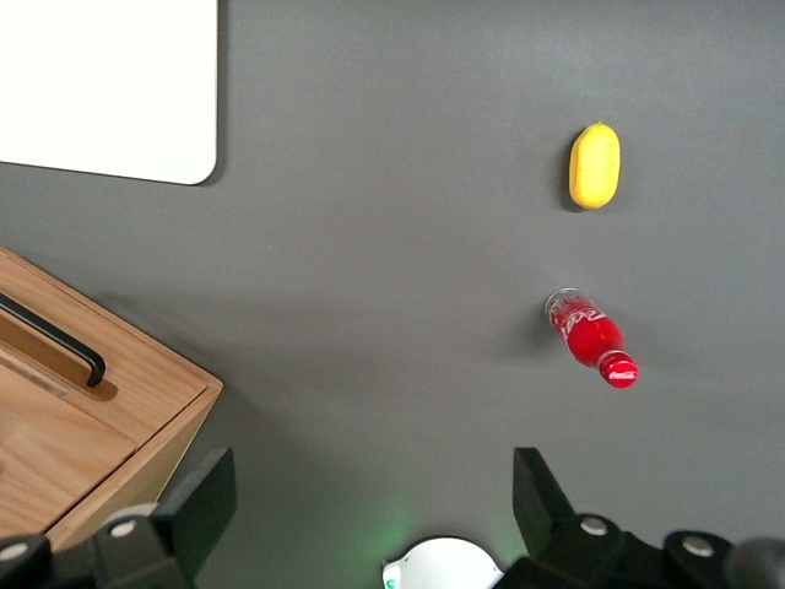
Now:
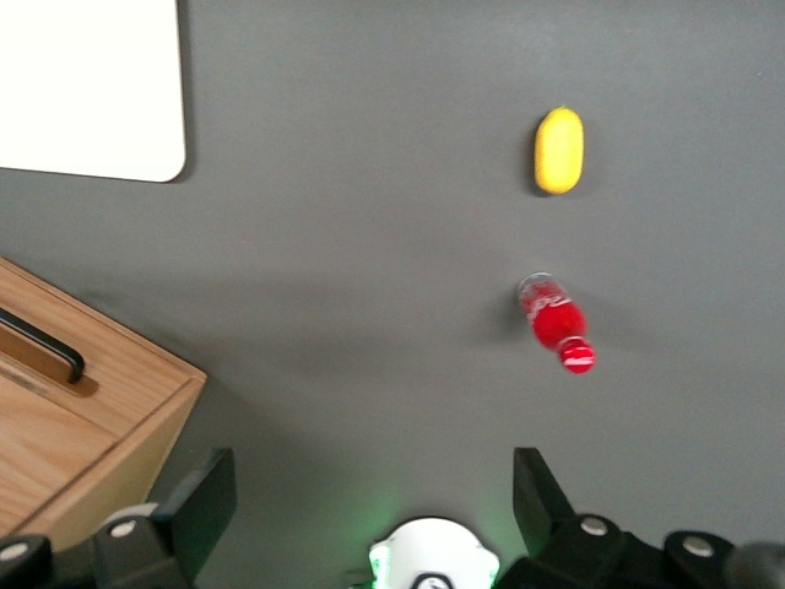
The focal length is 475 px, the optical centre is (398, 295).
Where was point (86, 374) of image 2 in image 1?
[105, 378]
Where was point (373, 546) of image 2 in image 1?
[386, 567]
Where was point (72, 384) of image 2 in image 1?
[92, 388]
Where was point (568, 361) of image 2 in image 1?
[611, 375]
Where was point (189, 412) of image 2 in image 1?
[203, 422]
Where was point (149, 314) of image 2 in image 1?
[167, 319]
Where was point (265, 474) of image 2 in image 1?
[277, 488]
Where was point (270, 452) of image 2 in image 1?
[284, 465]
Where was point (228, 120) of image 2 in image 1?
[262, 125]
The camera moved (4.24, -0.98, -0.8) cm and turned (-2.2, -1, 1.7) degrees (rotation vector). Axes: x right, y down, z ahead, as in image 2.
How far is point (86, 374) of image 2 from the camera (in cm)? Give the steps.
In image 1: (105, 378)
Lens distortion: small
Without the rotation = (105, 378) rotated by (2.2, 1, -1.7) degrees = (120, 367)
Disparity in x = 120 - 86 = 34 px
Pixels from centre = 120 - 398 = -278 px
Depth = (focal length * move right - pixels from centre * move ahead) / disparity = (475 * 4.24 - (-278) * (-0.8)) / 34 = (2014 - 222.4) / 34 = 1791.6 / 34 = 52.7 cm
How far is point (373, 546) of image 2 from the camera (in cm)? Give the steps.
In image 1: (386, 567)
Lens distortion: small
Without the rotation = (386, 567) rotated by (2.2, 1, -1.7) degrees = (402, 543)
Disparity in x = 402 - 373 = 29 px
Pixels from centre = 402 - 398 = 4 px
Depth = (focal length * move right - pixels from centre * move ahead) / disparity = (475 * 4.24 - 4 * (-0.8)) / 29 = (2014 - (-3.2)) / 29 = 2017.2 / 29 = 69.6 cm
